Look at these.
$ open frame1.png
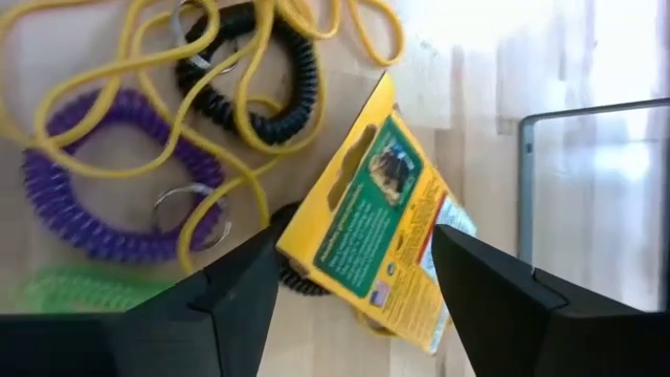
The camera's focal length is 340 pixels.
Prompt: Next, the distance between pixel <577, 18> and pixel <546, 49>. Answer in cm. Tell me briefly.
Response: ~6.2cm

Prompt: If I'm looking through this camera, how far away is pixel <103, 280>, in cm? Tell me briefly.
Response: Maybe 11.2cm.

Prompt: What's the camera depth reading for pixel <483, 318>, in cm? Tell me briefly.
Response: 7.8cm.

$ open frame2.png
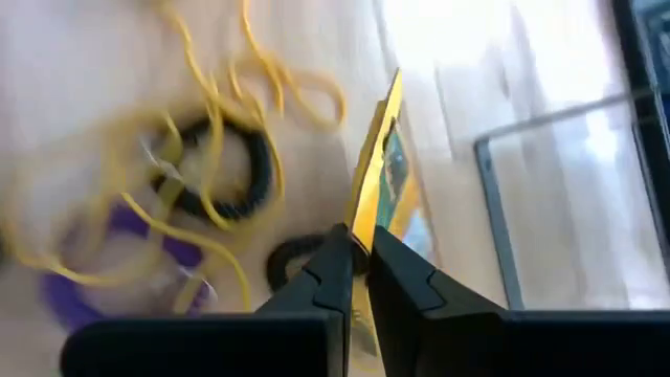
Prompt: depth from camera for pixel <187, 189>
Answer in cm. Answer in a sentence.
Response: It's roughly 15.6cm from the lens.

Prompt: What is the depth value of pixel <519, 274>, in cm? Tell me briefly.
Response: 29.2cm or so.

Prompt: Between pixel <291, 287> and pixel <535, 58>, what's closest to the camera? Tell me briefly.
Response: Closer: pixel <291, 287>

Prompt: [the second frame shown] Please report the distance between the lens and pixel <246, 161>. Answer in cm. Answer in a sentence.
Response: Pixel <246, 161> sits about 17.0cm away.

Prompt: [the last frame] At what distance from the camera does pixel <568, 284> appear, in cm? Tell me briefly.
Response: Estimated at 33.3cm.

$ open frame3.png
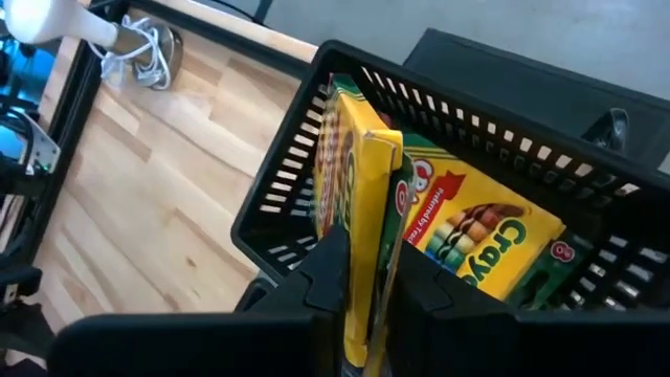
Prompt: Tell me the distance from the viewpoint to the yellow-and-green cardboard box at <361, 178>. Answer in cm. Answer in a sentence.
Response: Its depth is about 8.3cm.

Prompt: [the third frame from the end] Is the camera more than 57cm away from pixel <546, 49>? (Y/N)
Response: N

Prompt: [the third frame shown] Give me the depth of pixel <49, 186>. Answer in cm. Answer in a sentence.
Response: Pixel <49, 186> sits about 61.6cm away.

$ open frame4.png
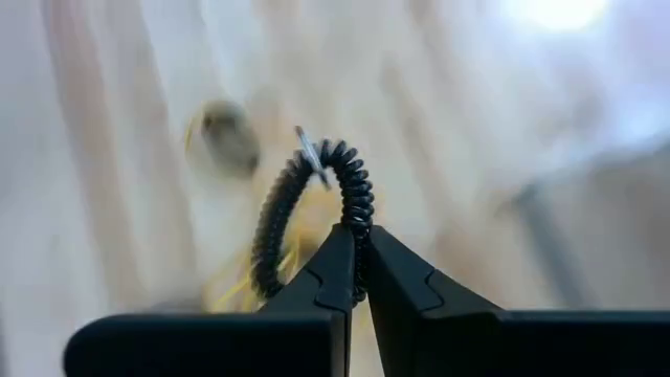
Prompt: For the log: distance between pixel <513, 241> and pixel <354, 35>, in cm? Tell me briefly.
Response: About 22.9cm.

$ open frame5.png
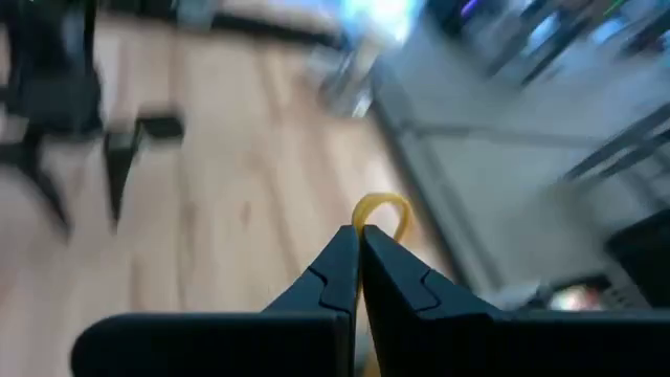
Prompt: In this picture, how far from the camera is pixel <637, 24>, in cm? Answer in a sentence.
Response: The camera is 319.4cm from pixel <637, 24>.

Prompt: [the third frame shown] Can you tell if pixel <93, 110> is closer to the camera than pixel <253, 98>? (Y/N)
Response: N

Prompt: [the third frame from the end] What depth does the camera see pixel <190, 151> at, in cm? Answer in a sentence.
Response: The depth is 47.7cm.

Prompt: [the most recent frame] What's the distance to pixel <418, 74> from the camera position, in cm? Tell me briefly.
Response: Depth: 264.3cm.

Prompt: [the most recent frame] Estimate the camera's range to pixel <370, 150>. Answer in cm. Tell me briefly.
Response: Looks like 59.1cm.

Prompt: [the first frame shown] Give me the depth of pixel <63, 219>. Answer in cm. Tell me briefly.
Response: About 10.0cm.

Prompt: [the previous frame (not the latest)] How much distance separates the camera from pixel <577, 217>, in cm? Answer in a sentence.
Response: It's roughly 29.4cm from the lens.

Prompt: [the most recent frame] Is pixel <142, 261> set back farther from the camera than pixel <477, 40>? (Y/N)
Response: N

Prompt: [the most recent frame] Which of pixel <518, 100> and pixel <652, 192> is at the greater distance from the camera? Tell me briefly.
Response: Looks like pixel <518, 100>.

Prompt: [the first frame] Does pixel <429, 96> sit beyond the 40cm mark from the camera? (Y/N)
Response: N

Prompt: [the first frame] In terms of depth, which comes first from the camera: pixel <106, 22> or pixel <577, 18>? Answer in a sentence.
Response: Pixel <106, 22> is in front.

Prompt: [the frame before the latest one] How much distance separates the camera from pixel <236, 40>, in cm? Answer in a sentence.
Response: Pixel <236, 40> sits about 30.0cm away.

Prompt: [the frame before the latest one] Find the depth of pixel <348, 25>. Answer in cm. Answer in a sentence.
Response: It's about 31.4cm away.

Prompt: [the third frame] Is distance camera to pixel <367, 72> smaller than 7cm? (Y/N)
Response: N

